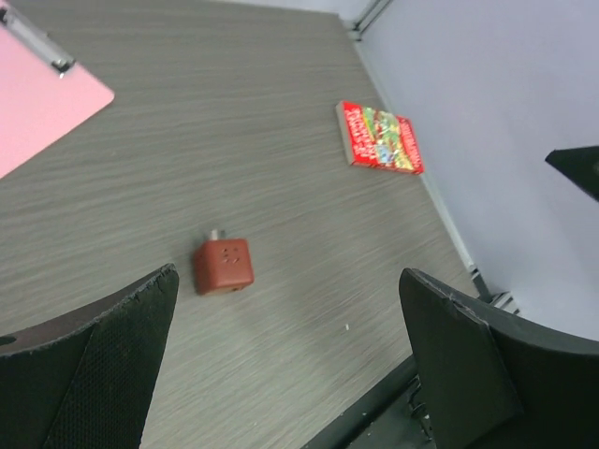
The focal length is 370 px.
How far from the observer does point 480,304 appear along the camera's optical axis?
0.331ft

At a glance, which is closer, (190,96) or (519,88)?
(190,96)

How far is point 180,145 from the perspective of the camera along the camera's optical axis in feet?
1.692

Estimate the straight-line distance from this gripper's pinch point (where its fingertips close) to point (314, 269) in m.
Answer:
0.420

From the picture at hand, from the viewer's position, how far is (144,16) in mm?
559

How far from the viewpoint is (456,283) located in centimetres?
73.9

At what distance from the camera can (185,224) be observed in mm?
482

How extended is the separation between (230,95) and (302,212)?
0.223 m

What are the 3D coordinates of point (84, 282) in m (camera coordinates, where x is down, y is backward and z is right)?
(0.061, -0.398, -0.236)

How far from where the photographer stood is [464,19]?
2.409 ft

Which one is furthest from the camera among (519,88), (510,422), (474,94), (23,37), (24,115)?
(474,94)

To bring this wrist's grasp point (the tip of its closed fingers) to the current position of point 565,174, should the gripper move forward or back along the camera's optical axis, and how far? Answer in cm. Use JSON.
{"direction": "forward", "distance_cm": 20.3}

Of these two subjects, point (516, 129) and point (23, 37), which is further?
point (516, 129)

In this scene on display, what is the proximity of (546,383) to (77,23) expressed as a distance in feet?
2.078

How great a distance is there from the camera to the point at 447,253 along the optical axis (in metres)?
0.756

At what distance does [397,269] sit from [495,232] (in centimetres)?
30.4

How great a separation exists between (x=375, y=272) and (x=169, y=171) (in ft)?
1.206

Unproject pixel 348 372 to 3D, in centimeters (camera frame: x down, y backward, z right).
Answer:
(21.3, -53.5, 7.1)

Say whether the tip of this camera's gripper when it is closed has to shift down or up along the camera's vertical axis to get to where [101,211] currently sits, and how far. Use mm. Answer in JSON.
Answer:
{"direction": "up", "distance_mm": 36}

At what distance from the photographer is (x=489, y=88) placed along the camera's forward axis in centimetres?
73.6

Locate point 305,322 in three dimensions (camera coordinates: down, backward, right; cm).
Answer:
(13.7, -52.6, 0.8)

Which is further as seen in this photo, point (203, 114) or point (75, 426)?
point (203, 114)

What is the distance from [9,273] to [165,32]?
415 mm

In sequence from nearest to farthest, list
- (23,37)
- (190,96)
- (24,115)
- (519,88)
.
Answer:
(24,115) → (23,37) → (190,96) → (519,88)

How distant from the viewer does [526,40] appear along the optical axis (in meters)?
0.666

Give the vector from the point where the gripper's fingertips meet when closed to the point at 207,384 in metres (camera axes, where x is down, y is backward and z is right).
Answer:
(0.168, -0.280, -0.106)

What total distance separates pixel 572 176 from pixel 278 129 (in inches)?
16.59
